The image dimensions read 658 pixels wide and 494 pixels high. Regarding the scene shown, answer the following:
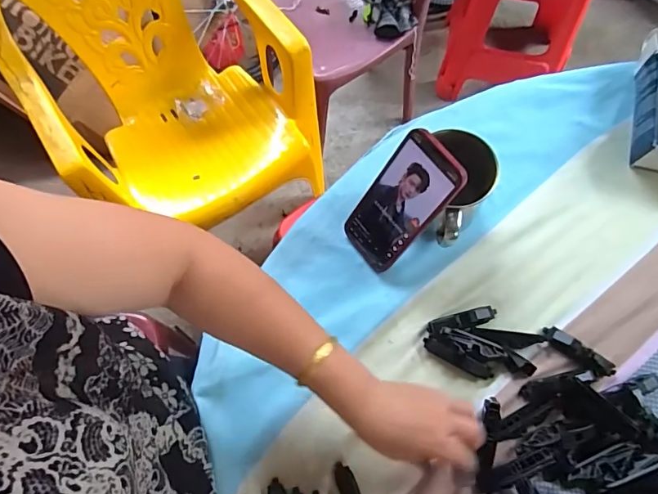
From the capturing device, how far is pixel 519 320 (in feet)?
1.724

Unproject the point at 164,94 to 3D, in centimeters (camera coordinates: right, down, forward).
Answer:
(-42.7, -39.5, 123.7)

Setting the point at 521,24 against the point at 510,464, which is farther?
the point at 521,24

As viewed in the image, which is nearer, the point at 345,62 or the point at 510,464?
the point at 510,464

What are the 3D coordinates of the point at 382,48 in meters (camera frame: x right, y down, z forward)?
(0.139, -0.509, 1.222)

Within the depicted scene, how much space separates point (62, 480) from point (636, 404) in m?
0.512

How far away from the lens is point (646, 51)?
2.075 feet

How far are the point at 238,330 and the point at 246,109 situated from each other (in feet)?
3.053

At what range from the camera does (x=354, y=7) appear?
1277 millimetres

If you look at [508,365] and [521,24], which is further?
[521,24]

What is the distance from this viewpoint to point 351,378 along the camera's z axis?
397 mm

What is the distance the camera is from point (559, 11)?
54.18 inches

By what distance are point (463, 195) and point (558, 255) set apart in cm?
17.1

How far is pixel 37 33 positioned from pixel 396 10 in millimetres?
1080

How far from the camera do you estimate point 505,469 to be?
1.509 ft

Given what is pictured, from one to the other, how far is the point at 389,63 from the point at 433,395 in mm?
1495

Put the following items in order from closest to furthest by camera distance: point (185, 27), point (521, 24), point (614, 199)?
point (614, 199), point (185, 27), point (521, 24)

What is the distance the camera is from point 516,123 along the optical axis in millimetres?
628

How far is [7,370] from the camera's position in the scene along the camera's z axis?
0.727 feet

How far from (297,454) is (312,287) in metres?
0.183

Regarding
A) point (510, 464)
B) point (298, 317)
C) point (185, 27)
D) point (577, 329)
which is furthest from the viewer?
point (185, 27)

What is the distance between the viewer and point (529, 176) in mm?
599

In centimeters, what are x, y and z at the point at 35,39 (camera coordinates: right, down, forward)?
(-89.2, -62.8, 145.8)
